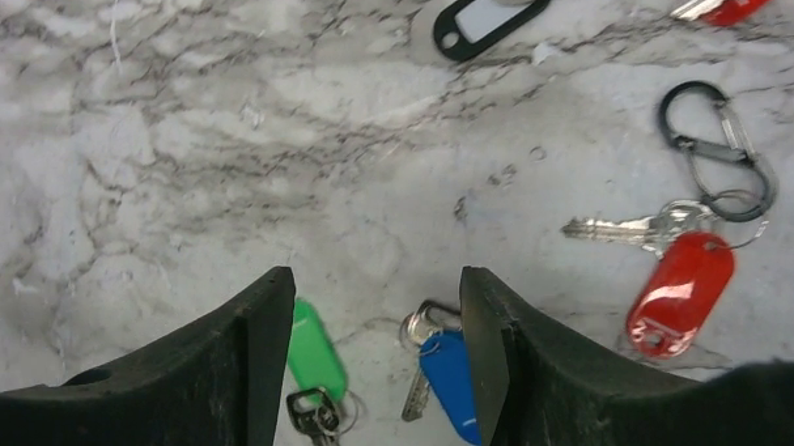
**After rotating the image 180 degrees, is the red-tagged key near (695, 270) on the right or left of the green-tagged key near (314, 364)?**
Left.

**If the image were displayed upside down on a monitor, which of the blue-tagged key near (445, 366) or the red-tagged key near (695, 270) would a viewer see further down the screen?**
The red-tagged key.

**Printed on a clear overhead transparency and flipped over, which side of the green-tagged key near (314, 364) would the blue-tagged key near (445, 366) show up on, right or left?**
Left.

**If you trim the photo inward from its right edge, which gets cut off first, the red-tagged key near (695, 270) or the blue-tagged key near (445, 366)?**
The red-tagged key.

